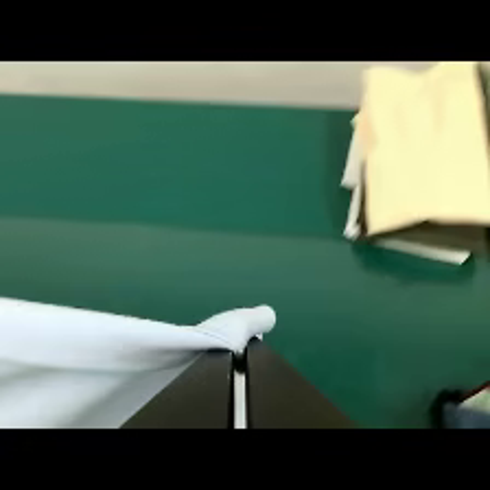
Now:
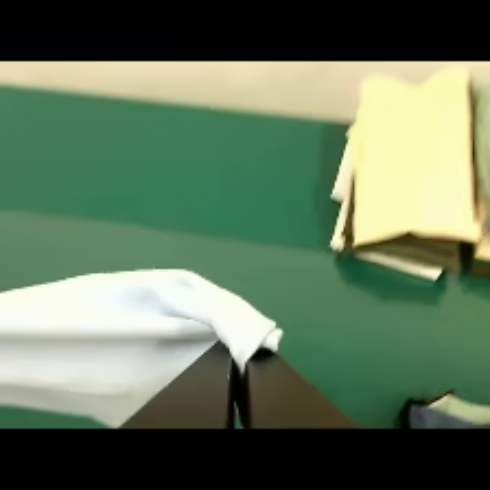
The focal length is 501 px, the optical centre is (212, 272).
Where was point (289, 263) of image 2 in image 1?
[302, 255]
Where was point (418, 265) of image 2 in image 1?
[442, 250]
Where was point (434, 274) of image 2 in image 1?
[459, 258]
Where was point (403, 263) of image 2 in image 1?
[425, 248]
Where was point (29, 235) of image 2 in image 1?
[31, 246]
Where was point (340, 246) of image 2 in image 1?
[354, 234]
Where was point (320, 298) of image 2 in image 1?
[337, 291]
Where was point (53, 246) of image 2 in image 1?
[56, 256]
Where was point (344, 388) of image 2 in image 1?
[367, 388]
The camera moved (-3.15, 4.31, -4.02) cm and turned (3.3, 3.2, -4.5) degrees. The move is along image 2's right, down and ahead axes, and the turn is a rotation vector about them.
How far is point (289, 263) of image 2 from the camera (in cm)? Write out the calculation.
In image 1: (302, 255)
Lens distortion: small
Without the rotation = (302, 255) rotated by (-3.3, -3.2, 4.5) degrees = (273, 290)
Parallax in y = 290 - 263 = 27 px
Pixels from centre = 290 - 272 = 18 px
Depth = (focal length * move down - pixels from centre * move ahead) / parallax = (501 * 4.31 - 18 * (-4.02)) / 27 = (2159.31 - (-72.36)) / 27 = 2231.67 / 27 = 82.7 cm
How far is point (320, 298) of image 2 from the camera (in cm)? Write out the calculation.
In image 1: (337, 291)
Lens distortion: small
Without the rotation = (337, 291) rotated by (-3.3, -3.2, 4.5) degrees = (305, 328)
Parallax in y = 328 - 298 = 30 px
Pixels from centre = 328 - 272 = 56 px
Depth = (focal length * move down - pixels from centre * move ahead) / parallax = (501 * 4.31 - 56 * (-4.02)) / 30 = (2159.31 - (-225.12)) / 30 = 2384.43 / 30 = 79.5 cm
